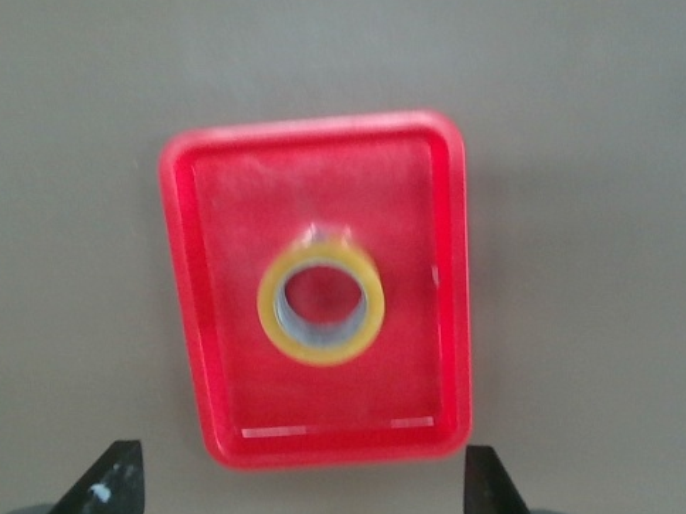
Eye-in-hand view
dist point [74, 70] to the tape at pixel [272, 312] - 279 millimeters
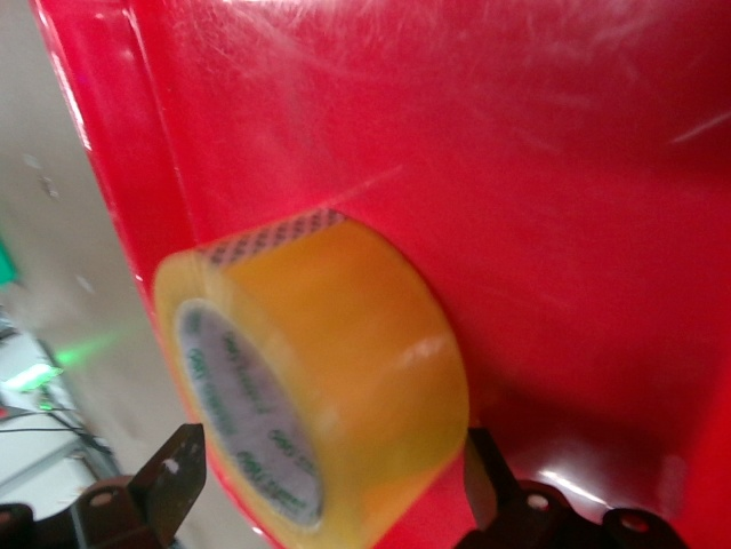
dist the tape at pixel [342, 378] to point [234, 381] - 68 millimeters
